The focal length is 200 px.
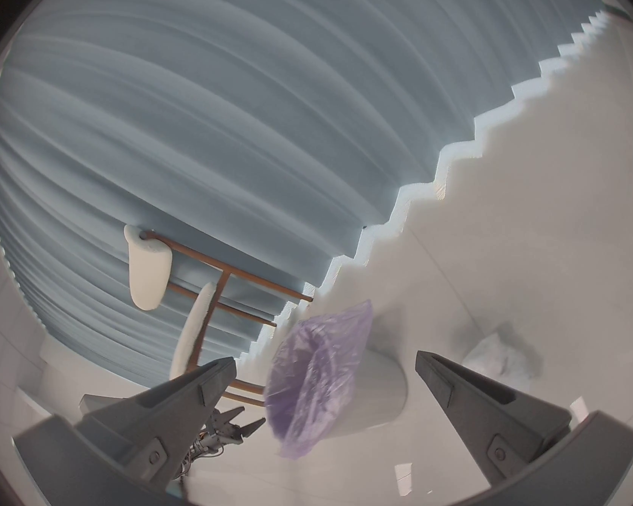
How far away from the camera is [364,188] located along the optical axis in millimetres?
563

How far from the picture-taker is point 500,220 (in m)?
0.334

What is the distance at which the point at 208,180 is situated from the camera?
0.547m

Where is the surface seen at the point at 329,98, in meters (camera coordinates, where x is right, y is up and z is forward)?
(0.029, 0.398, 0.428)

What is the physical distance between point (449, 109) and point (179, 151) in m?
0.759

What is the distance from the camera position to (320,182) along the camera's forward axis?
1.885 ft

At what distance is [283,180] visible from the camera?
23.20 inches

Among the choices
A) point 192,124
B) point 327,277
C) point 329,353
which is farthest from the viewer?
point 327,277

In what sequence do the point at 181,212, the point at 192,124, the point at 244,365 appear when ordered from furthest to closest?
the point at 244,365, the point at 181,212, the point at 192,124

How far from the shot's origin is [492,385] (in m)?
0.041

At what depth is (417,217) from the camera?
22.40 inches

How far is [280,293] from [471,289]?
704 millimetres

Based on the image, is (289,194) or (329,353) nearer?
(329,353)

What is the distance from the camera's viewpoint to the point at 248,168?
0.541m

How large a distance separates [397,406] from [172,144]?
0.848m

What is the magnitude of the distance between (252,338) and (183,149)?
3.328ft

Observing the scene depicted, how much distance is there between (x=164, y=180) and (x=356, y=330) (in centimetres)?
72.4

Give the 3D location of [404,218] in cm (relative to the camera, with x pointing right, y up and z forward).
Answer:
(29.3, 11.7, 61.5)

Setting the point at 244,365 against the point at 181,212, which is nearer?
the point at 181,212

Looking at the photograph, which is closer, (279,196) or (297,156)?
(297,156)

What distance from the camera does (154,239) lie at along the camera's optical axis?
545 mm

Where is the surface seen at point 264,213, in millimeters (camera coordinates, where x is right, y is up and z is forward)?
(-173, 132, 640)

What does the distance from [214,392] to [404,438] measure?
0.453m
